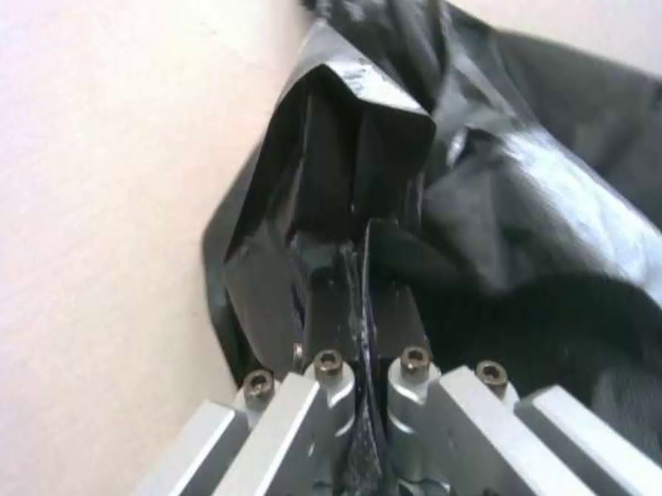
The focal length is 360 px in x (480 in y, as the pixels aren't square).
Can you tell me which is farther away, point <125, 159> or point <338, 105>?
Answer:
point <125, 159>
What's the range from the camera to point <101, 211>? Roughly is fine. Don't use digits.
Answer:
twenty-one centimetres
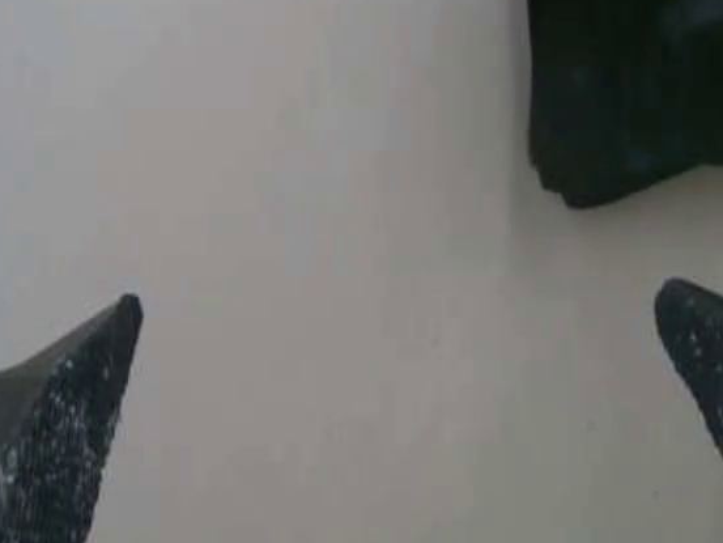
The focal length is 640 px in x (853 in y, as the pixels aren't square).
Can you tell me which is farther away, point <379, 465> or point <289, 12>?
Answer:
point <379, 465>
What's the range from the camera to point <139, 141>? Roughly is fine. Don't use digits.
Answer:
forty-one centimetres
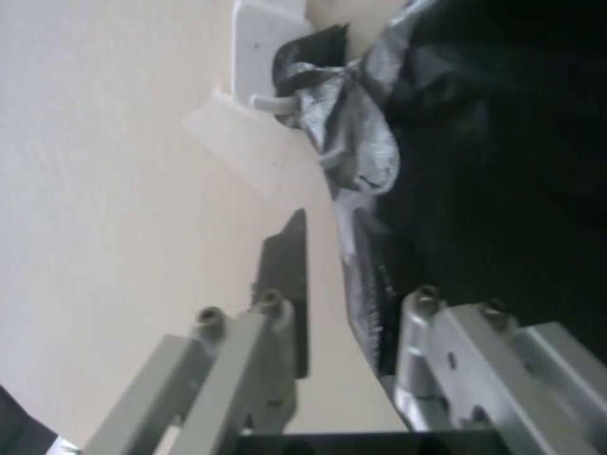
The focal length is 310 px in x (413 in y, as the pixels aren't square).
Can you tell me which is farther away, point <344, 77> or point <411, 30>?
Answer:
point <344, 77>
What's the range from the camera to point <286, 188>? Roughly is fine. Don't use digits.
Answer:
twenty-six centimetres
